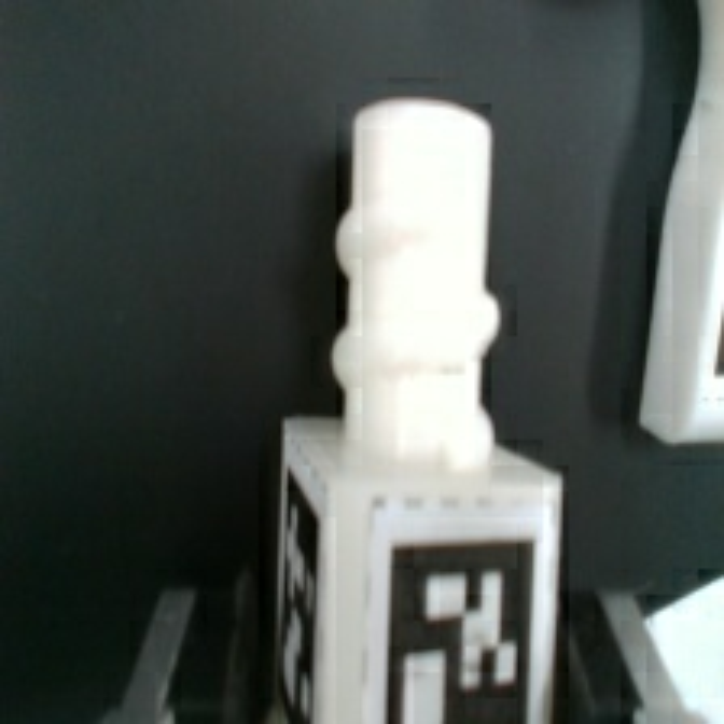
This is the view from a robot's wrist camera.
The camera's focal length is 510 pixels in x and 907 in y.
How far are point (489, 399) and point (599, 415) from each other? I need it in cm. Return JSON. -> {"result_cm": 2.8}
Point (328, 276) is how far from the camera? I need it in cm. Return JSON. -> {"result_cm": 8.6}
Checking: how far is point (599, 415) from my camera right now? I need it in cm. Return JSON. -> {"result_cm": 11.0}
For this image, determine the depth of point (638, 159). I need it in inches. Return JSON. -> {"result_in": 4.1}
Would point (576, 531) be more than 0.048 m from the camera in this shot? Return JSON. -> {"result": true}
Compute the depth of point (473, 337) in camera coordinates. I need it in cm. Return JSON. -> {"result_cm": 6.5}
